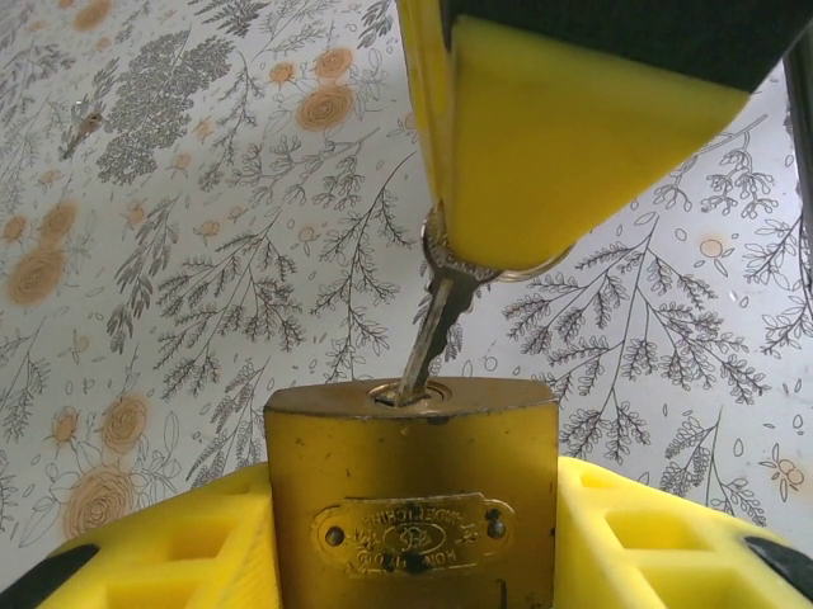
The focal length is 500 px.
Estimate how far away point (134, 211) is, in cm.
32.6
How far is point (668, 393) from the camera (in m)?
0.198
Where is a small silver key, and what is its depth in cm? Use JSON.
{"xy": [455, 282], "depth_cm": 8.2}
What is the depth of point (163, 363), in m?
0.268
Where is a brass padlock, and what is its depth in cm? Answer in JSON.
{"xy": [419, 504], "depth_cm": 7.6}
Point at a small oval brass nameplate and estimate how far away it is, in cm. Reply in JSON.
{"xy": [416, 536], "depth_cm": 7.7}
